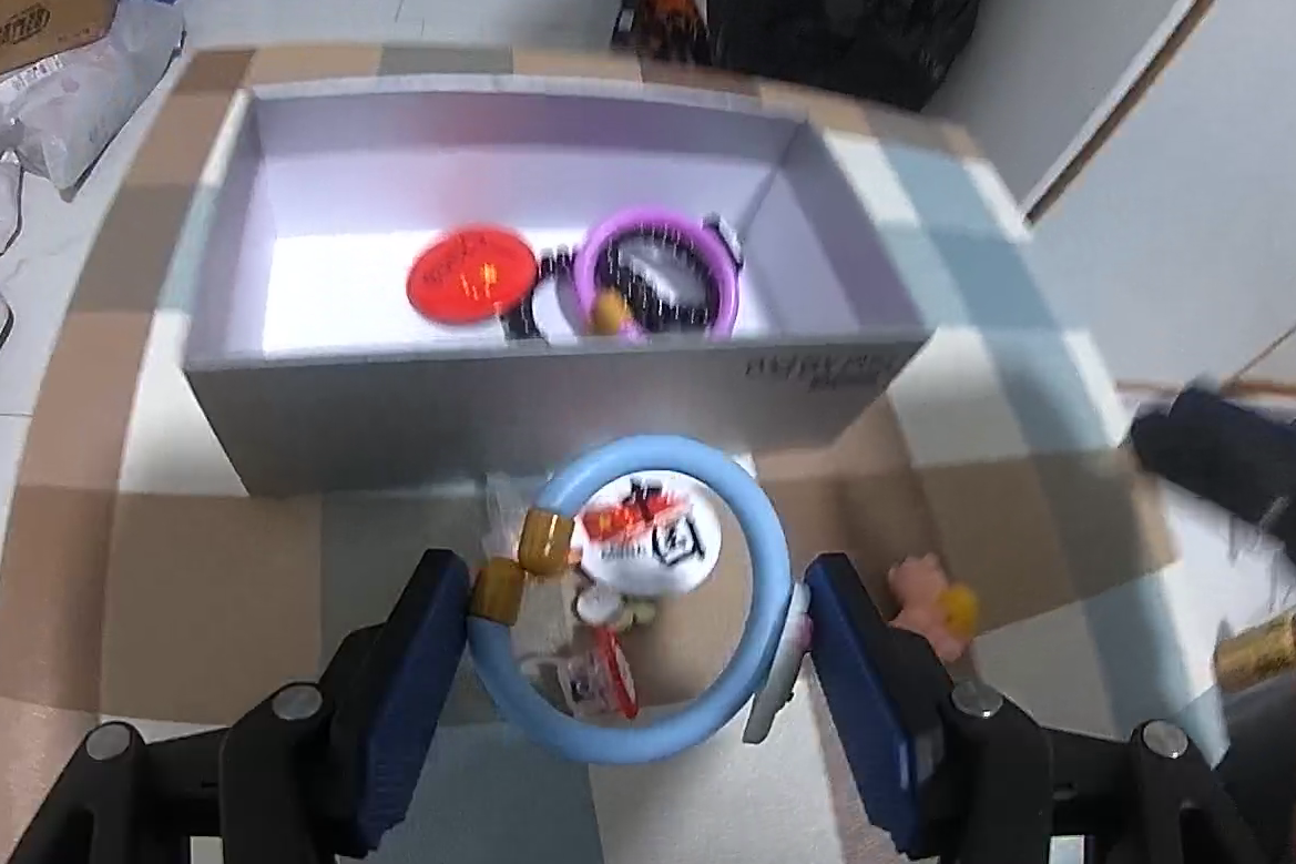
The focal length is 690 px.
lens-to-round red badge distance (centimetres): 20.8
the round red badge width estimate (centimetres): 4.3
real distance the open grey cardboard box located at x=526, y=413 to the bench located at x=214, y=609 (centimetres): 9.7
